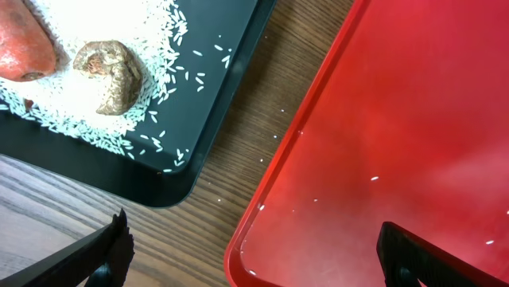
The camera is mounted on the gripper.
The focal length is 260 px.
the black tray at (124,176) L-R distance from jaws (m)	0.095 to the left
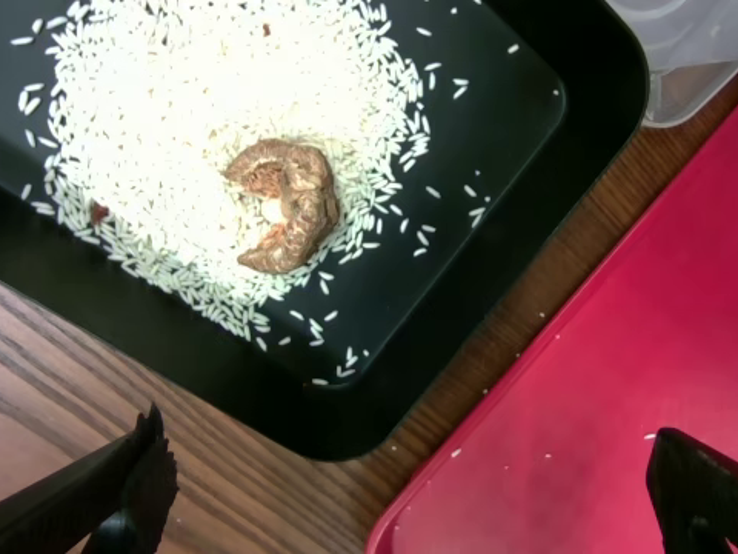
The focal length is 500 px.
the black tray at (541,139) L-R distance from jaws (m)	0.055 to the right
